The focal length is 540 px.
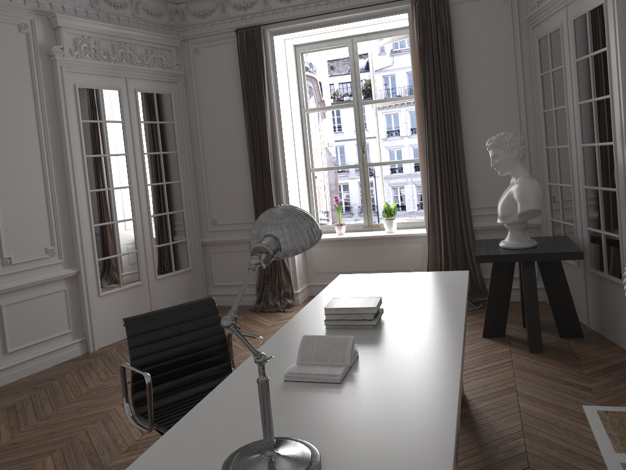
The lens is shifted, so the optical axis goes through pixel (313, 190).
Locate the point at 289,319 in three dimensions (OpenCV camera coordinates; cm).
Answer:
(-24, 131, 555)

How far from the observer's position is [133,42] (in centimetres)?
565

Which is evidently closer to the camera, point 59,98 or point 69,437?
point 69,437

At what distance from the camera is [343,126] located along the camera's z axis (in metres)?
9.38

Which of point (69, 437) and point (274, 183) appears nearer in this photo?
point (69, 437)

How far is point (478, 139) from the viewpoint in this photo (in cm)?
543

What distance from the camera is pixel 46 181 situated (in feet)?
15.9

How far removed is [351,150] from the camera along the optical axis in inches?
370

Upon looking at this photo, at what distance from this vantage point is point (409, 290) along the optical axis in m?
3.25

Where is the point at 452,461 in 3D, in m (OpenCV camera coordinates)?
(0.37, 0.71, 1.42)

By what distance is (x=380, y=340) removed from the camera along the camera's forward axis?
241 cm

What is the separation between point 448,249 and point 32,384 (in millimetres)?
3922

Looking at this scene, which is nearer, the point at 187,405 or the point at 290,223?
the point at 290,223

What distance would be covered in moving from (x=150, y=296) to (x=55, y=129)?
1.94 m

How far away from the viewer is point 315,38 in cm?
633

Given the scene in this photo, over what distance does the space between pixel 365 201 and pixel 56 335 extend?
3.55 meters

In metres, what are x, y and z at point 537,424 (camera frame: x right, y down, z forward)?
(1.25, 1.30, 3.01)

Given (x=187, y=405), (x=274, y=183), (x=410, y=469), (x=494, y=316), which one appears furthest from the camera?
(x=274, y=183)

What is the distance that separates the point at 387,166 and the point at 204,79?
4.03 meters

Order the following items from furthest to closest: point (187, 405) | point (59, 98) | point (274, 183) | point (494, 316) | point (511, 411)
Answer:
point (274, 183) > point (59, 98) > point (494, 316) > point (511, 411) > point (187, 405)

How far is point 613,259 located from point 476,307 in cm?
158

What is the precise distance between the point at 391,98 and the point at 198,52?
230 cm

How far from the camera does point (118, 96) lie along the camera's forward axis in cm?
549
